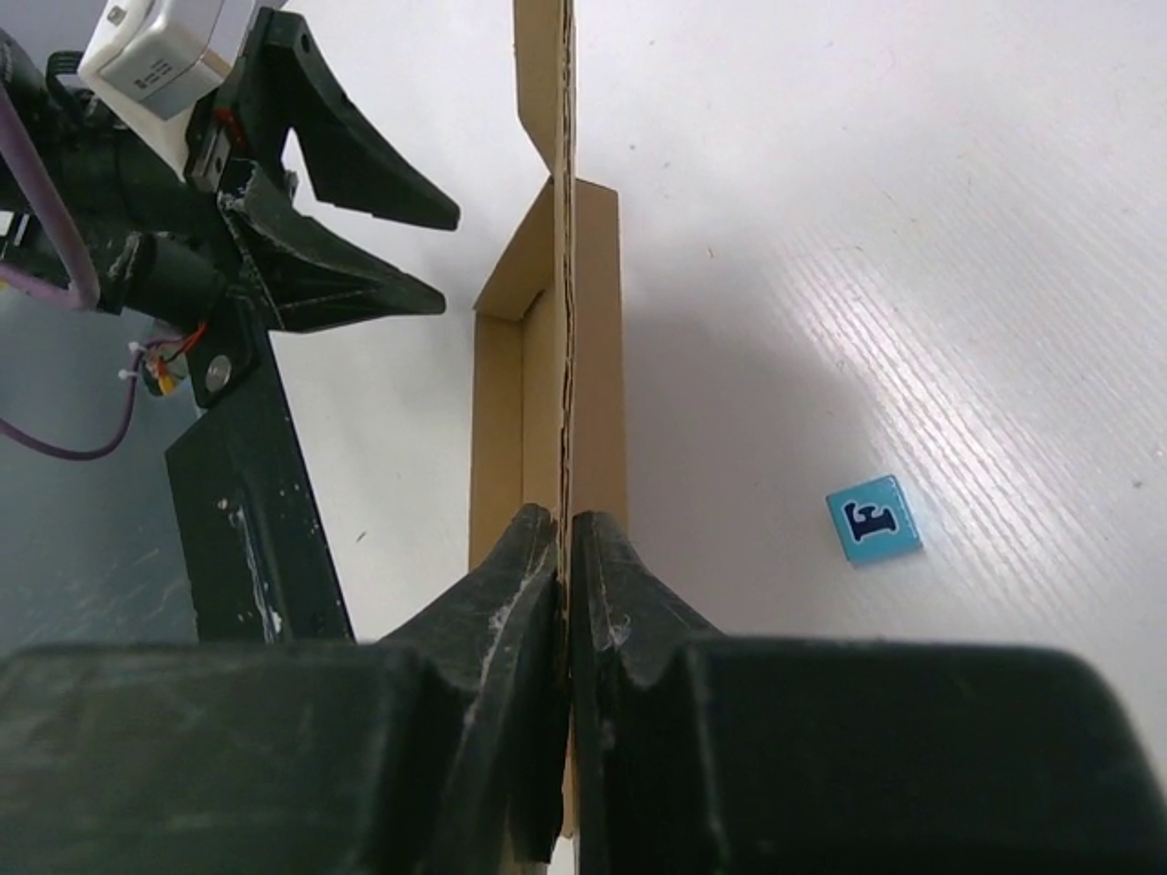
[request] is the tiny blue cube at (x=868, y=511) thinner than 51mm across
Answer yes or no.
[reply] yes
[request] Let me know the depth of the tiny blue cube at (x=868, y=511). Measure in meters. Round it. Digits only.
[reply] 0.29
